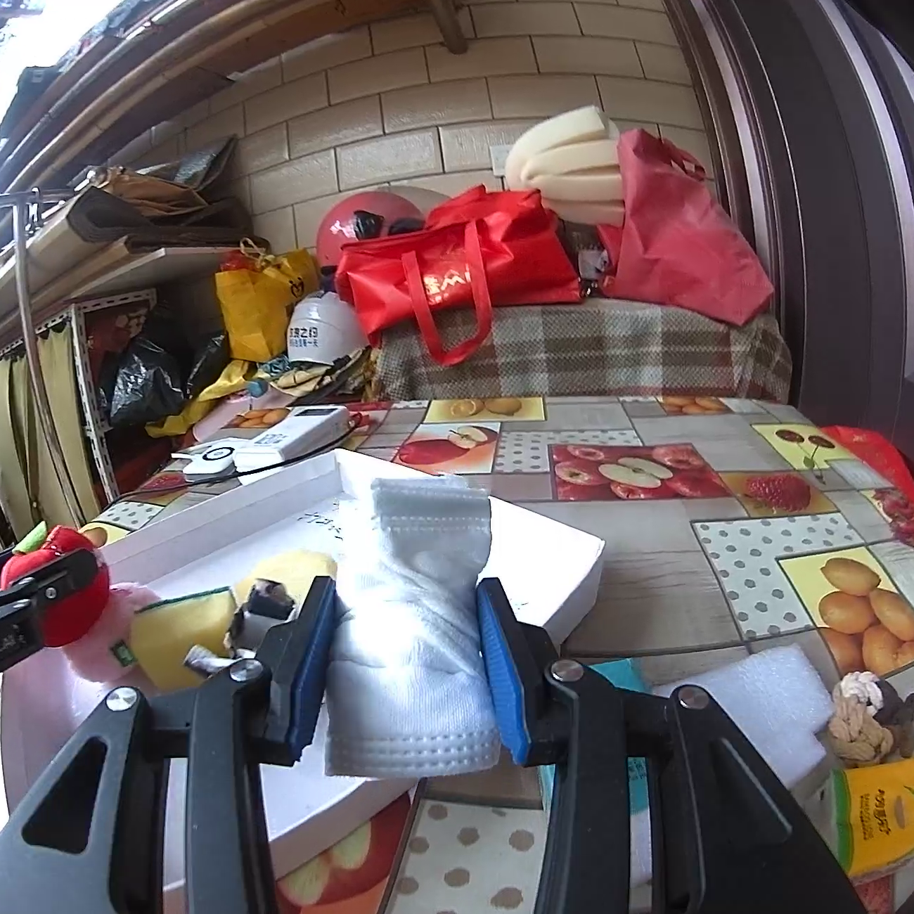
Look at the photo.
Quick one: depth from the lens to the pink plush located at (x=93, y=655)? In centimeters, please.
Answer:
approx. 16.7 cm
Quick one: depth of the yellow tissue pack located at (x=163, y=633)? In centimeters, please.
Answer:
approx. 15.3 cm
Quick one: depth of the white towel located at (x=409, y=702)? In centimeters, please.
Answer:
approx. 8.7 cm
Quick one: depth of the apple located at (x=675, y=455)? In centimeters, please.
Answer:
approx. 37.7 cm
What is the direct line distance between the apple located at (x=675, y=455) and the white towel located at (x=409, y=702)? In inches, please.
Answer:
approx. 15.9 in
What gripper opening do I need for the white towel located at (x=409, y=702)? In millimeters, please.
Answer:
approx. 35 mm
